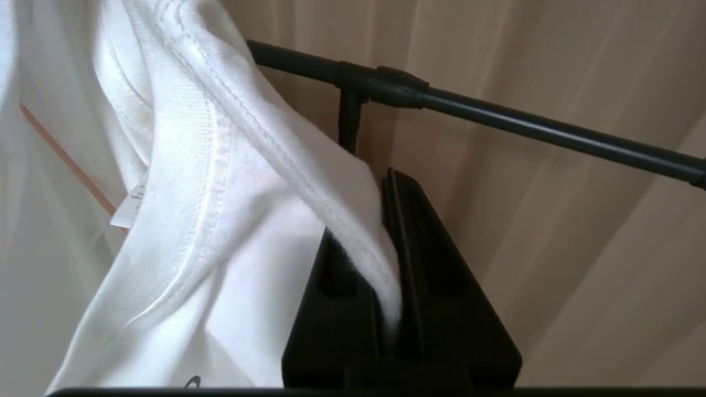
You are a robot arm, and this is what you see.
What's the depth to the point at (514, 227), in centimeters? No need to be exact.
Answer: Approx. 63 centimeters.
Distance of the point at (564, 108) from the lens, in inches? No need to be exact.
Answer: Approx. 19 inches.
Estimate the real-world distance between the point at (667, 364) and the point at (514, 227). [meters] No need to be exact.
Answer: Approx. 0.39 meters.
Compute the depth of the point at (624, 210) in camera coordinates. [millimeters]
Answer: Approx. 529 millimeters.
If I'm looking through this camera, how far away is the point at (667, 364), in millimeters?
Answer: Approx. 646 millimeters.
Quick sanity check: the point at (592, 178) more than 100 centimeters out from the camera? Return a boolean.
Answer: False
